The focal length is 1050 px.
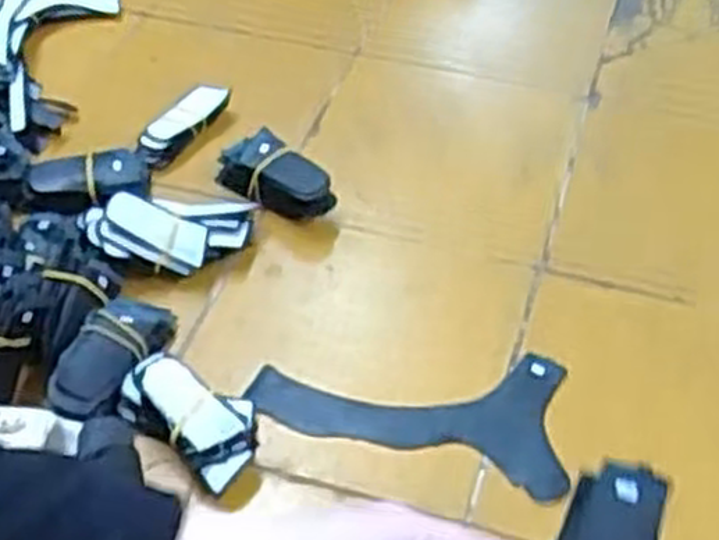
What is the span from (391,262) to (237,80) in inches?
9.37

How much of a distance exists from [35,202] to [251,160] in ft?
0.493

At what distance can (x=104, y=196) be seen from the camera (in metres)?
0.720

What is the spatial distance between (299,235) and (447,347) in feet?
0.459

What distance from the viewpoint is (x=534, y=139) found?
2.578ft

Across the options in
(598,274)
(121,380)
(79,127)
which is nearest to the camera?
(121,380)

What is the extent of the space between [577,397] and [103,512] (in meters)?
0.354

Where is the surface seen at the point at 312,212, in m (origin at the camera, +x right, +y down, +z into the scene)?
(-0.033, -0.040, 0.726)

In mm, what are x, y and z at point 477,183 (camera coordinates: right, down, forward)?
(86, -64, 761)

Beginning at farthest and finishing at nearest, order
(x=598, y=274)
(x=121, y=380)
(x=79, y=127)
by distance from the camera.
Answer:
(x=79, y=127)
(x=598, y=274)
(x=121, y=380)

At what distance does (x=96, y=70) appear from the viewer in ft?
2.869

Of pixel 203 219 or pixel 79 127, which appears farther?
pixel 79 127

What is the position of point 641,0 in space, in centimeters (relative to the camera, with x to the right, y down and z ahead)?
(24.8, -23.6, 89.8)

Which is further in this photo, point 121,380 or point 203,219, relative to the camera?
point 203,219

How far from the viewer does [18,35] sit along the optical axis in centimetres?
87.5

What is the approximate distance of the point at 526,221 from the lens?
28.94 inches

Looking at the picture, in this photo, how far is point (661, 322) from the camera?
0.672 meters

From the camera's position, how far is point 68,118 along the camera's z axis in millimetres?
823

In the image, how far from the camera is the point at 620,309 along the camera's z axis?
0.684m

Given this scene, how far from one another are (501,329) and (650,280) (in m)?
0.108

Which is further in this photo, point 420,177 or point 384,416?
point 420,177

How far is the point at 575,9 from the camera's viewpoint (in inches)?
35.36

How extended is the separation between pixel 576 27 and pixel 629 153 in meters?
0.147
